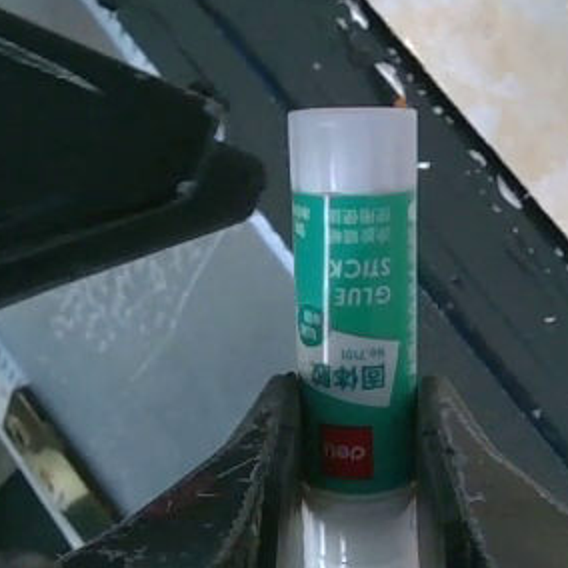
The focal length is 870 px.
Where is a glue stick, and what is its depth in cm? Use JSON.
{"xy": [351, 143], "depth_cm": 12.5}
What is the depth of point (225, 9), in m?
0.386
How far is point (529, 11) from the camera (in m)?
0.292
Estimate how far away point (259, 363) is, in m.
0.463
